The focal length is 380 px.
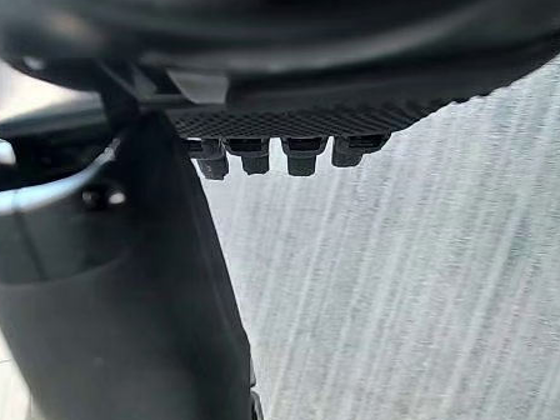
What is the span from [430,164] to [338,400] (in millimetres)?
484

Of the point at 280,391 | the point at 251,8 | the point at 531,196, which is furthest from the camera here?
the point at 280,391

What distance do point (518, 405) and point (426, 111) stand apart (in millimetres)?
653

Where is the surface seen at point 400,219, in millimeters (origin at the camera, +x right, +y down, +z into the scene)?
(221, 19, 700)

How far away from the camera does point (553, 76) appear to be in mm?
587

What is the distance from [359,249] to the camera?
741 mm

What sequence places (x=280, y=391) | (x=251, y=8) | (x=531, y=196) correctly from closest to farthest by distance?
(x=251, y=8) → (x=531, y=196) → (x=280, y=391)

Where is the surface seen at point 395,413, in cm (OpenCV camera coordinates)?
(20.7, 36.6, 65.3)

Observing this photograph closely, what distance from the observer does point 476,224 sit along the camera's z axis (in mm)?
622

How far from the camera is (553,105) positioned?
583mm

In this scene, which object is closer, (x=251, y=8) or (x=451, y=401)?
(x=251, y=8)

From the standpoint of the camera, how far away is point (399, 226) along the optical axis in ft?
2.295

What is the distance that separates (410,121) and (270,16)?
0.174 feet

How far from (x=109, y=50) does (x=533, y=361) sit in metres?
0.681

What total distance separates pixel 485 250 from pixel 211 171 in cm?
59.9

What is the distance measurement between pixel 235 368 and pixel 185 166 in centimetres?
3.5

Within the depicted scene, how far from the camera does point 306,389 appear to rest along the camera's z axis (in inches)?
30.22

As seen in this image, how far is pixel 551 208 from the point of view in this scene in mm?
563

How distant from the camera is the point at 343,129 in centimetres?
9.3

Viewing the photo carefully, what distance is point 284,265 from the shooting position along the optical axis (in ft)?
2.780

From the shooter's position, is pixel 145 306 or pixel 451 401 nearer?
pixel 145 306

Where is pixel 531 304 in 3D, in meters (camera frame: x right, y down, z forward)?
(0.376, 0.142, 0.559)

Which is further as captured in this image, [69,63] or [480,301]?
[480,301]
